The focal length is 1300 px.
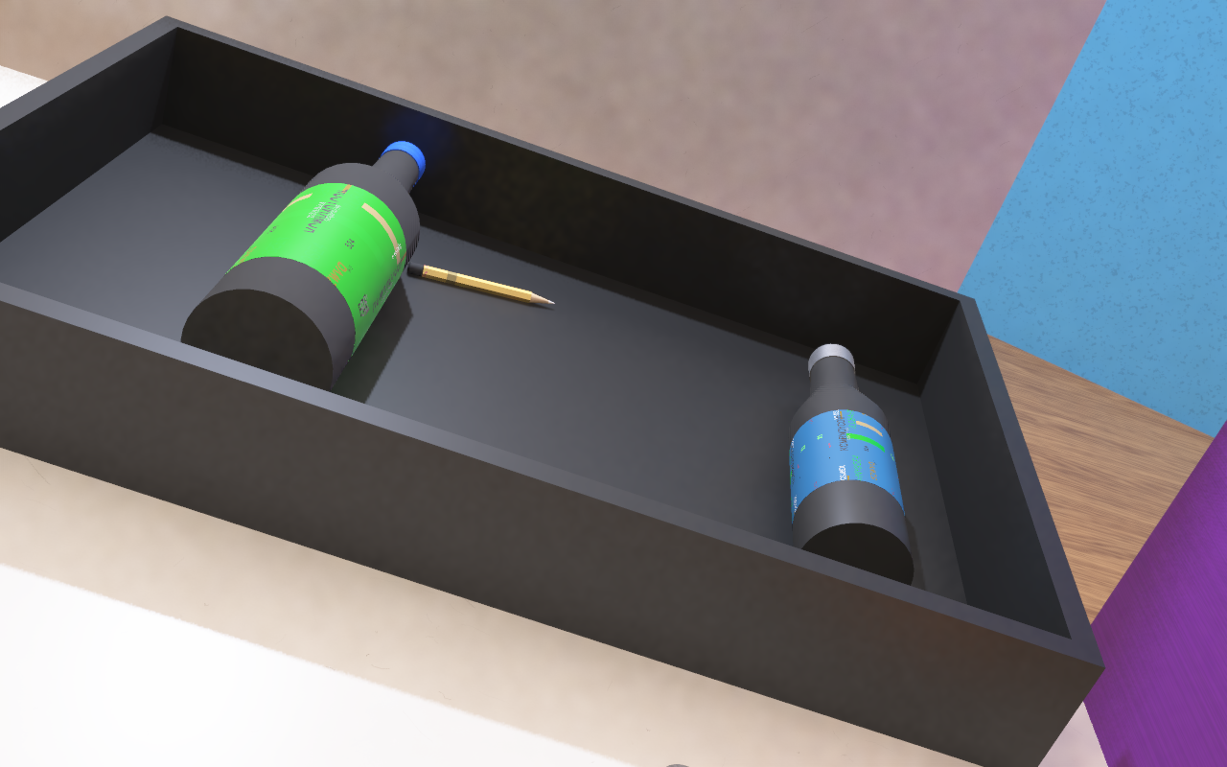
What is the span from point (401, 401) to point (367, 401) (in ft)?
0.064

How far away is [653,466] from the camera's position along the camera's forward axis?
2.431 ft

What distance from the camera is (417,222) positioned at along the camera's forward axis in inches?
31.00

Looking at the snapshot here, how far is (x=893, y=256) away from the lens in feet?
3.558

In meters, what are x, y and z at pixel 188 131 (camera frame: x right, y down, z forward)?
(-0.300, -0.178, 0.916)

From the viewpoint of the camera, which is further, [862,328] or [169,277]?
[862,328]

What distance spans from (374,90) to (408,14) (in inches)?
5.42

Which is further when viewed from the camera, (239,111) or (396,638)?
(239,111)

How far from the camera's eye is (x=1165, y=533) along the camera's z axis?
1.054m

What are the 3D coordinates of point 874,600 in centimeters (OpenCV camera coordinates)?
(11.6, 9.6, 57.6)

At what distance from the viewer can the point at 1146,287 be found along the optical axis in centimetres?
269.8

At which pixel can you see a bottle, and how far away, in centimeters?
(316, 272), 65.0 centimeters

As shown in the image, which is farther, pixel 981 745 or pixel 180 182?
pixel 180 182

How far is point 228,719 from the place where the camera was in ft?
1.627

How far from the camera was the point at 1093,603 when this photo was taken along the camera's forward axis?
6.637 ft

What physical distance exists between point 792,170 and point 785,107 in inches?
2.06

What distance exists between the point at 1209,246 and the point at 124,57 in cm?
236.6

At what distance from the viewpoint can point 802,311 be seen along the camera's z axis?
0.935m
